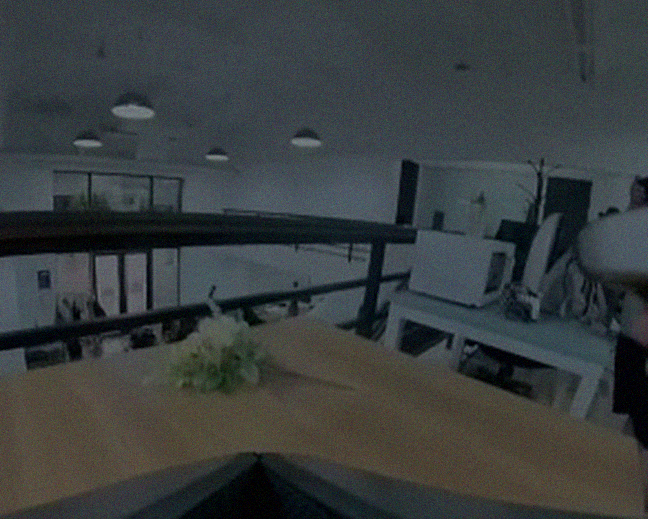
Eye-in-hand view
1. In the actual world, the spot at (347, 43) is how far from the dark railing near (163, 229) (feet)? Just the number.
17.1
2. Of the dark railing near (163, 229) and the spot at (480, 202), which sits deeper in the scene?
spot at (480, 202)
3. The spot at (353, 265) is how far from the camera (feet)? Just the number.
23.2
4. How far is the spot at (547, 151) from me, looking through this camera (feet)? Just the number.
16.3
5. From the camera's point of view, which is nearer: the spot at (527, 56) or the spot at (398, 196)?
spot at (527, 56)
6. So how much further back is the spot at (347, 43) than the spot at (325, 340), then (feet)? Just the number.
12.9
